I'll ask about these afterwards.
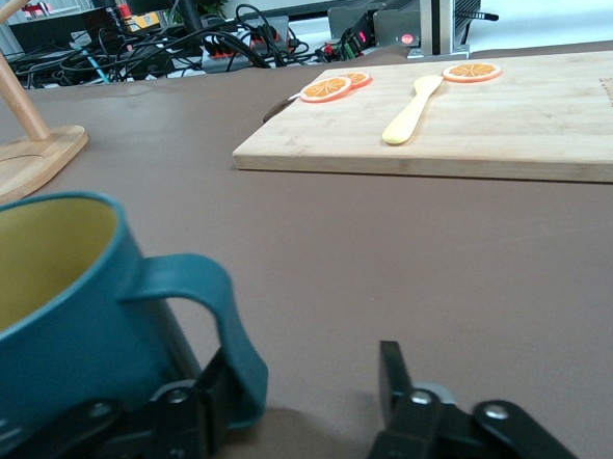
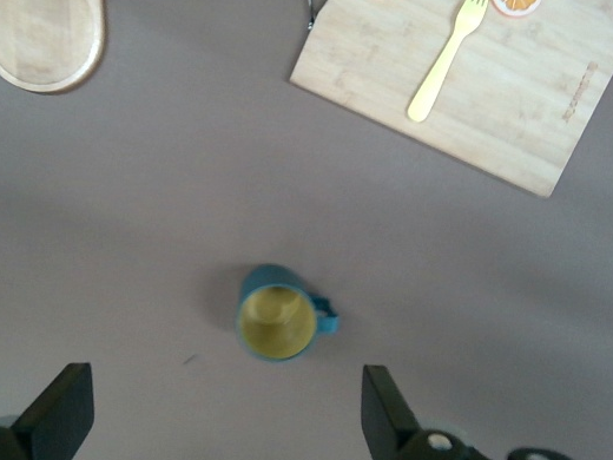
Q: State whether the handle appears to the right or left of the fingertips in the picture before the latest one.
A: left
